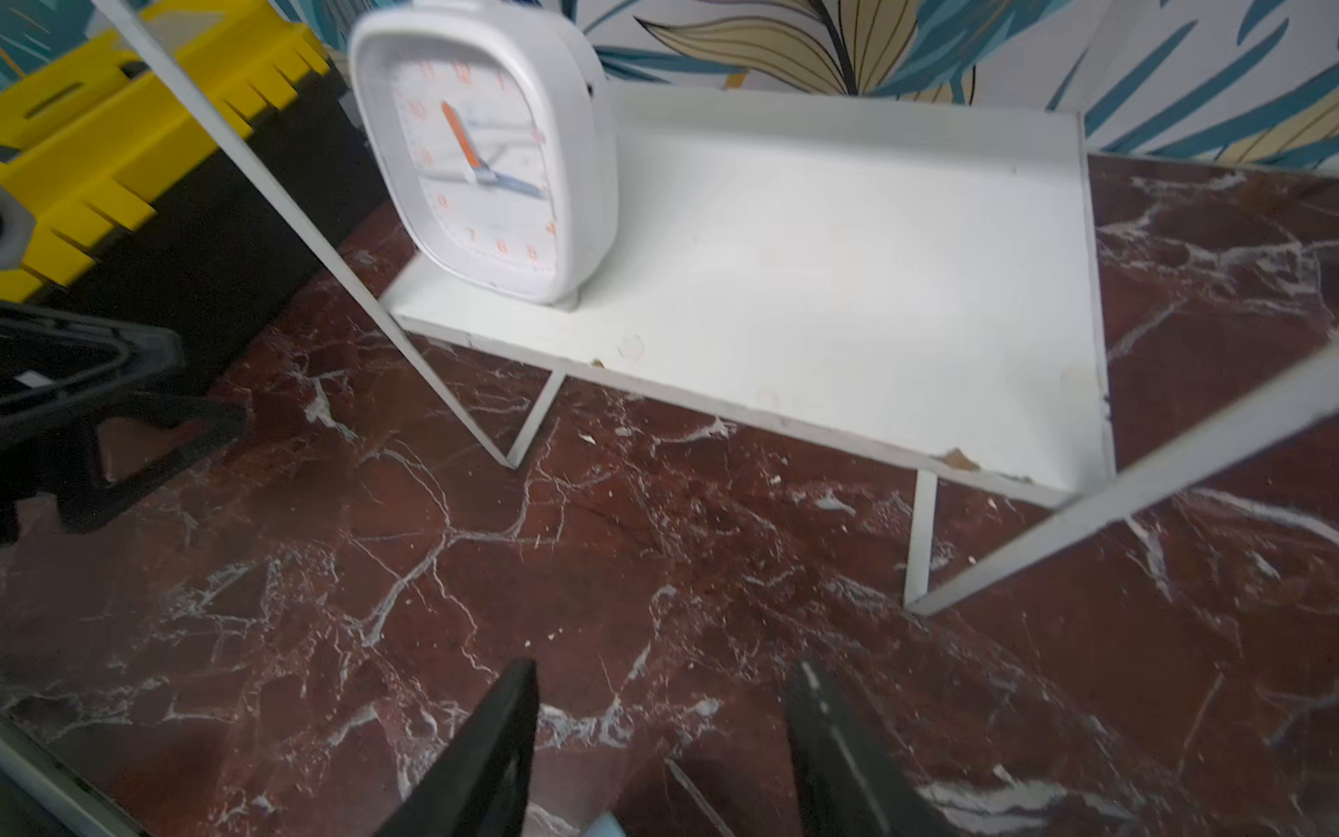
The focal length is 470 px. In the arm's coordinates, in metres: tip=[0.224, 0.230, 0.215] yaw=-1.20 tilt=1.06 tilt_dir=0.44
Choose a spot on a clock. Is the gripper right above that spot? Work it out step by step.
Clock: pixel (481, 91)
Where the gripper would land: (704, 728)
Gap right in the picture ≈ -0.058 m
Gap up in the picture ≈ 0.161 m
Picture right, in the arm's axes = (cos(yaw), sin(yaw)) = (cos(-1.20), sin(-1.20)) = (0.362, -0.932)
Picture up, in the arm's axes = (-sin(yaw), cos(yaw)) = (0.932, 0.362)
Move = gap right × picture right + gap up × picture up = -0.058 × (0.362, -0.932) + 0.161 × (0.932, 0.362) = (0.129, 0.112) m
Target = tip + move = (0.224, 0.230) + (0.129, 0.112) = (0.353, 0.342) m
Length of the move = √(0.129² + 0.112²) = 0.171 m
Lined up (within 0.02 m)? 0.171 ≥ 0.02, so no
